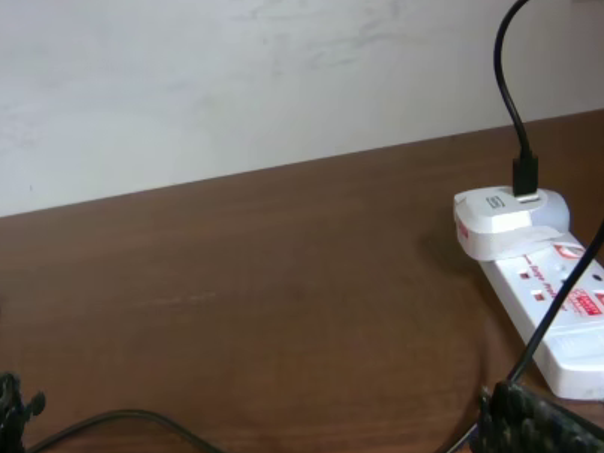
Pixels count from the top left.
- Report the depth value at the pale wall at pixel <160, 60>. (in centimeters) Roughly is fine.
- Approx. 55 centimeters.
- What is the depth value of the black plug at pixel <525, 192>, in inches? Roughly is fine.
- Approx. 14 inches.
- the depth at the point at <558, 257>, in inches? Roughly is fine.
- Approx. 13 inches.
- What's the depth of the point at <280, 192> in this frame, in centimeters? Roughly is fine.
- Approx. 56 centimeters.
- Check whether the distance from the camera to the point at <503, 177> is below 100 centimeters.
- Yep.
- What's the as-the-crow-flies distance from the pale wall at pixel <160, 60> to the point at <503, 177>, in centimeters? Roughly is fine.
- Approx. 40 centimeters.
